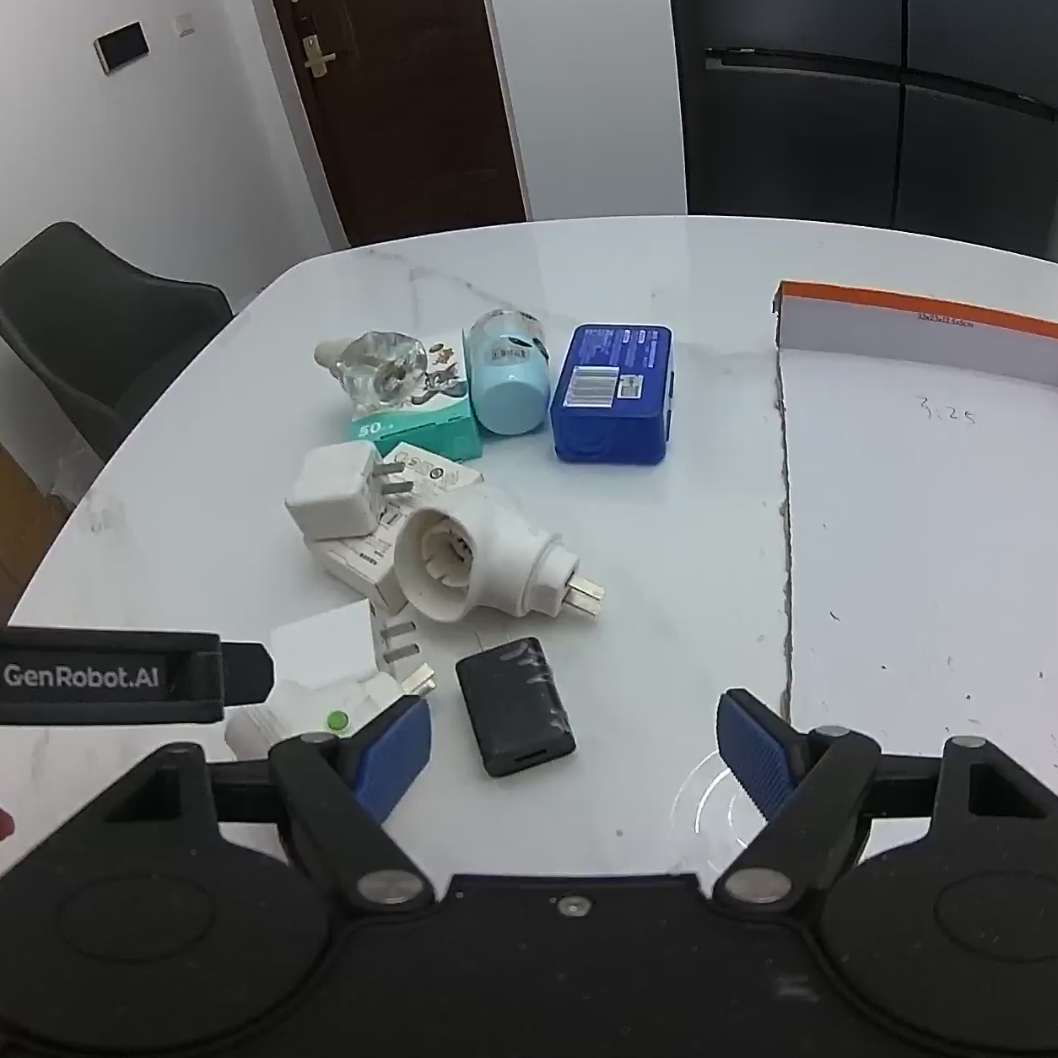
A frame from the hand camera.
Moving the white charger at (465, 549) over to the orange-rimmed white tray at (1008, 564) requires a horizontal shift in the frame to the right.
Since the blue box at (614, 389) won't move, the orange-rimmed white tray at (1008, 564) must go to the left in the image to meet it.
The way the orange-rimmed white tray at (1008, 564) must go, vertically in the frame, to land at the blue box at (614, 389) is up.
the on-screen vertical direction for getting the blue box at (614, 389) to the white charger is down
